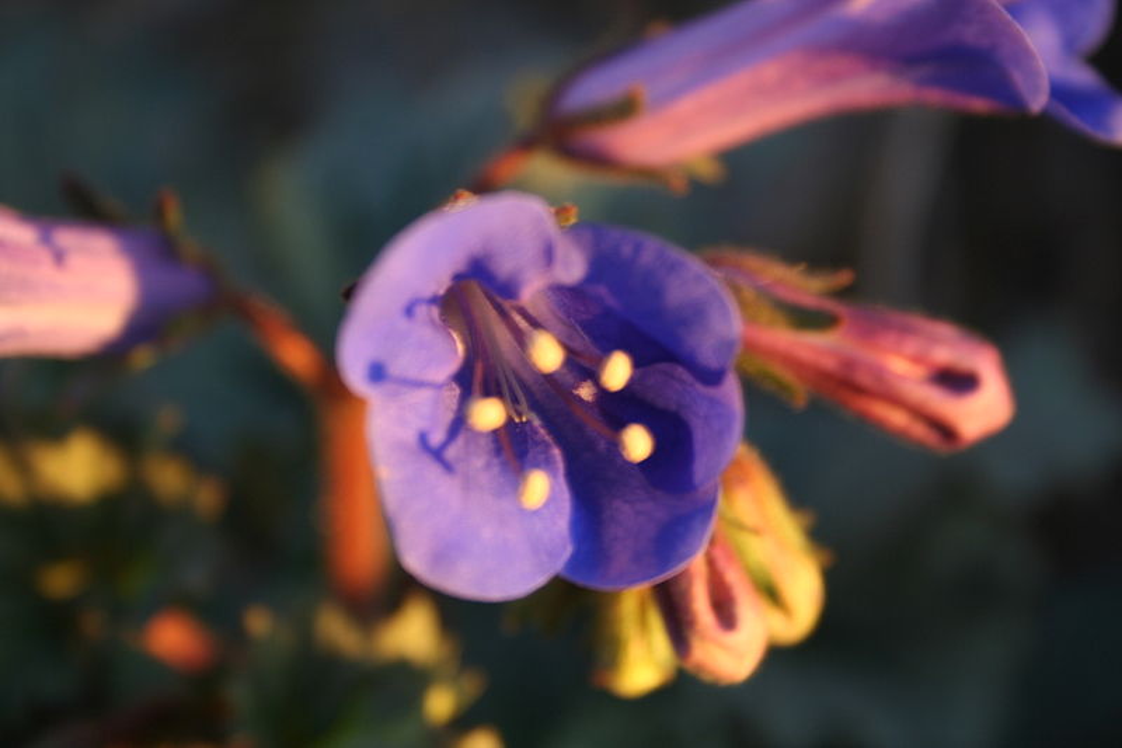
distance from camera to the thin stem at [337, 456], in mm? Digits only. 100
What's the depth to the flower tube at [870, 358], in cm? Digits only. 8.3
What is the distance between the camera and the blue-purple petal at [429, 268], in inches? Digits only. 2.8
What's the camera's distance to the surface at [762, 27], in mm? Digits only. 88
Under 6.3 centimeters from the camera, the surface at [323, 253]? No
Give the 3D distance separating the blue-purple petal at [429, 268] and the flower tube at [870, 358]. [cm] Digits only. 2.1
